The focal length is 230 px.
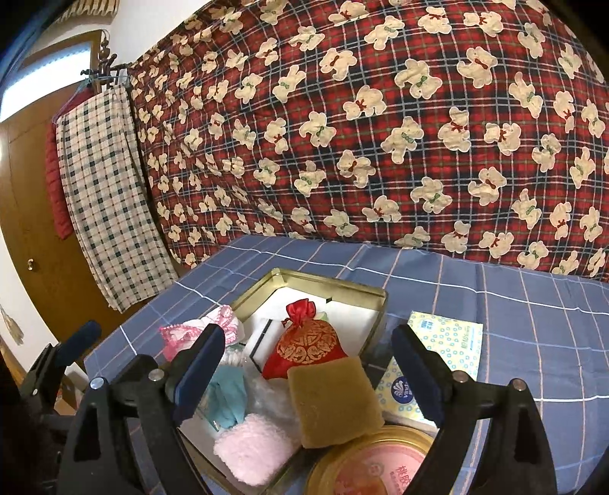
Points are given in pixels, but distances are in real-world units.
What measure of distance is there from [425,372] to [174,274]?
1077mm

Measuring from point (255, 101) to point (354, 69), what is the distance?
0.219 meters

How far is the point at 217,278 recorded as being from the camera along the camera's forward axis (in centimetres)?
48.6

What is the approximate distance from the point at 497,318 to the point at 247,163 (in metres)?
0.586

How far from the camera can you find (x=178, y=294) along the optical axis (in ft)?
1.501

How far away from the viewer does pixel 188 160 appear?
2.151 feet

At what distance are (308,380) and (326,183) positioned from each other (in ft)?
1.258

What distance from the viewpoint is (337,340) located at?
218mm

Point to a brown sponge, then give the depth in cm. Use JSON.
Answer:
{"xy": [335, 399], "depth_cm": 14.3}

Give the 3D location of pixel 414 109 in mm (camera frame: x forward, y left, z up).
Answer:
(282, -169, 242)

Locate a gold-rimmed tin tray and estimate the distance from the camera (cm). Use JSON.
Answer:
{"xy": [327, 283], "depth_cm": 34.5}

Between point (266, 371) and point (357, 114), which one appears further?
point (357, 114)

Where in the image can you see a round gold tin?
(369,464)

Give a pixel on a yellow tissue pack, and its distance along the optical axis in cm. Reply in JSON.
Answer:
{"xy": [458, 348], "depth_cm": 18.3}

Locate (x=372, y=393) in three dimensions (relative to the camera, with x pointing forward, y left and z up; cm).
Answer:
(14.6, -4.7, -9.4)

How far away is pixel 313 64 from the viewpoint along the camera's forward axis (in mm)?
315

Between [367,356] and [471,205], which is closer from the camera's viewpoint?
[367,356]

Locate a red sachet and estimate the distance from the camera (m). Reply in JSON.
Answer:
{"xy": [308, 346], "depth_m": 0.208}

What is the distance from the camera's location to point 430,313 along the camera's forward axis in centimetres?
30.2

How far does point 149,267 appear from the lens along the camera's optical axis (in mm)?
863

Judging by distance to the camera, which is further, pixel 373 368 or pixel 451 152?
pixel 451 152

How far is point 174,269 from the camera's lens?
0.931 meters
